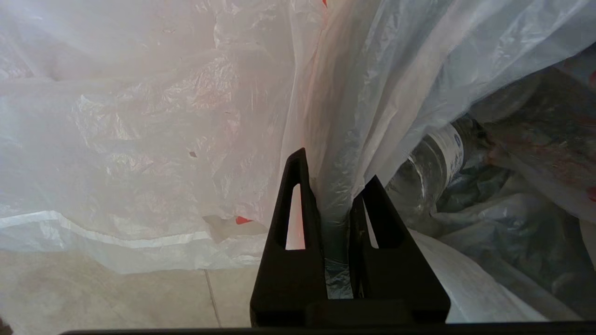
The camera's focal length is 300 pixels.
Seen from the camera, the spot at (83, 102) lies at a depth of 9.8 in.
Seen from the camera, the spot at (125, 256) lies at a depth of 10.9 in.
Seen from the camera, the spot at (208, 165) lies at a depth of 10.4 in.
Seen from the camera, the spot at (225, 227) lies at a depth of 10.9 in.
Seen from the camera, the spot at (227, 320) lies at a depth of 18.5 in.
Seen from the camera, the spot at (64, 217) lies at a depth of 10.9 in.
